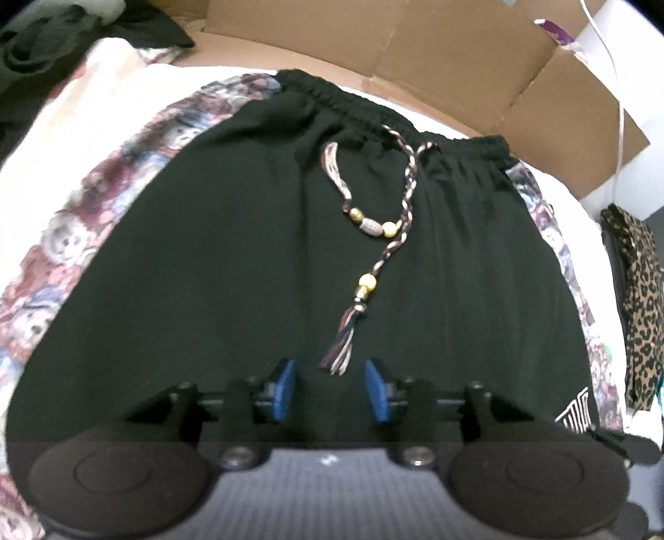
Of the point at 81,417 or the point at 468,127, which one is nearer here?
the point at 81,417

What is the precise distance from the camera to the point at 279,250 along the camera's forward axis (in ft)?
0.623

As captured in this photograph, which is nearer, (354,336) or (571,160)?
(354,336)

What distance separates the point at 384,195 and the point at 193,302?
16.5cm

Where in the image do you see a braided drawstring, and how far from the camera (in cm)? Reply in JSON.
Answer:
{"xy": [409, 200], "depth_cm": 23.3}

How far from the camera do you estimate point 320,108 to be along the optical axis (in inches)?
9.48

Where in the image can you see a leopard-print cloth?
[641,299]

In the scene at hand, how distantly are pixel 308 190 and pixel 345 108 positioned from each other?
101 mm

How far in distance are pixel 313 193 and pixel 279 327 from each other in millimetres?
103

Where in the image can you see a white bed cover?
[62,125]

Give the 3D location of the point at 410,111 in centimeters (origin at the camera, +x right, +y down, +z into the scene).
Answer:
(10.1, -22.7, 33.3)

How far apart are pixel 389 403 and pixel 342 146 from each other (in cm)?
21.8

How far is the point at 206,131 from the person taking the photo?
206mm

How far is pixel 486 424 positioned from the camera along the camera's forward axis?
0.221 ft

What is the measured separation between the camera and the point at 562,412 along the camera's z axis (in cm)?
21.9

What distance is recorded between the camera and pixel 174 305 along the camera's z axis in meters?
0.158

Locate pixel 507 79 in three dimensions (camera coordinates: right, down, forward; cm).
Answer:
(25.9, -30.9, 31.3)

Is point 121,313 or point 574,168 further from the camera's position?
point 574,168

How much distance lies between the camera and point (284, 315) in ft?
0.582

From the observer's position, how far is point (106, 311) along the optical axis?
14.2cm
